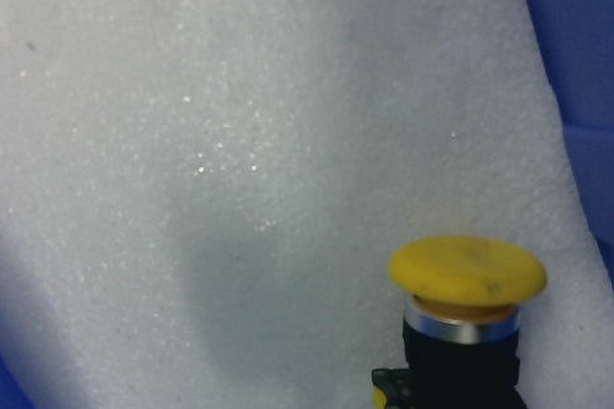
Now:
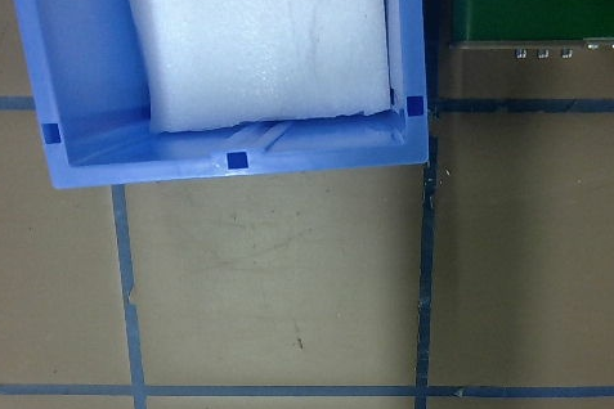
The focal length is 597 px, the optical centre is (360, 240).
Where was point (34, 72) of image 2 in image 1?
out of view
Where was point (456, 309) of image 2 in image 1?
out of view
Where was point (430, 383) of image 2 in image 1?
out of view
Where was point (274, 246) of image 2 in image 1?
out of view
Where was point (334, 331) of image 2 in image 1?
out of view
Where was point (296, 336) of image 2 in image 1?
out of view
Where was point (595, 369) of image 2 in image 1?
out of view
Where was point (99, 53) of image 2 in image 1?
out of view
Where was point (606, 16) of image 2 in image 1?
out of view
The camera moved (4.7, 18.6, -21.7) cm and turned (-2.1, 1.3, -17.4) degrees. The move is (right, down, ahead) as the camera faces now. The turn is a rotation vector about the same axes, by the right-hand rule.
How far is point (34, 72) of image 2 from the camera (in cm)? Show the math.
Same point in image 1: out of view, so can't triangulate
Estimated depth ≈ 30.3 cm
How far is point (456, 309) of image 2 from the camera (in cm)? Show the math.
Same point in image 1: out of view, so can't triangulate
Estimated depth ≈ 49.0 cm
